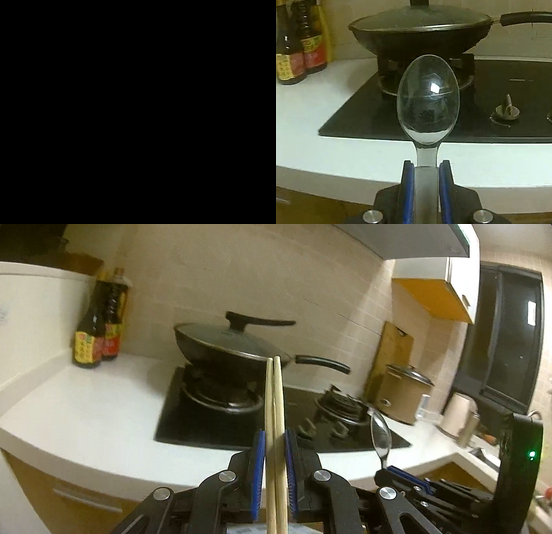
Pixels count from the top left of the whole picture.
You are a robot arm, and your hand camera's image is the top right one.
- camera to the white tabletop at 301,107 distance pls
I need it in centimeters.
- 52.2 cm
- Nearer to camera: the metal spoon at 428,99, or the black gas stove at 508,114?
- The metal spoon
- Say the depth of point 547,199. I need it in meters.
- 0.260 m
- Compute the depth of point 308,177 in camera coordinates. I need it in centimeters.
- 32.4 cm
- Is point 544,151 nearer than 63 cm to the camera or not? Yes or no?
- Yes
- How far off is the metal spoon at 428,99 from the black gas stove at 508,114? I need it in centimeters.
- 28.2 cm
